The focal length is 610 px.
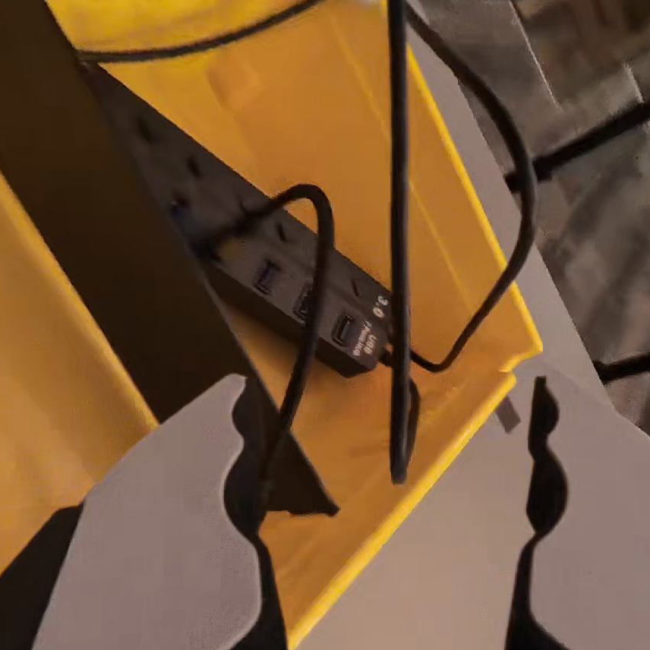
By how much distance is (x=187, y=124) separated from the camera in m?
0.326

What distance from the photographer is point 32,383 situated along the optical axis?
0.778 feet

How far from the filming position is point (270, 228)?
291mm

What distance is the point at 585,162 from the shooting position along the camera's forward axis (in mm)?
2672

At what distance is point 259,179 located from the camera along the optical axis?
346 mm

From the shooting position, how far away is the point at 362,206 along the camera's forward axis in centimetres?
32.7

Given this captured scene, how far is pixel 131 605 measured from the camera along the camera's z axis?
75mm

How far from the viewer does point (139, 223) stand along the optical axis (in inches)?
8.51

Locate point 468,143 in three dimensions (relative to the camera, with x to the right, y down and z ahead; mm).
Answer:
(122, -144, 516)

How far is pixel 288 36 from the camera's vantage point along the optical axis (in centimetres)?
31.4
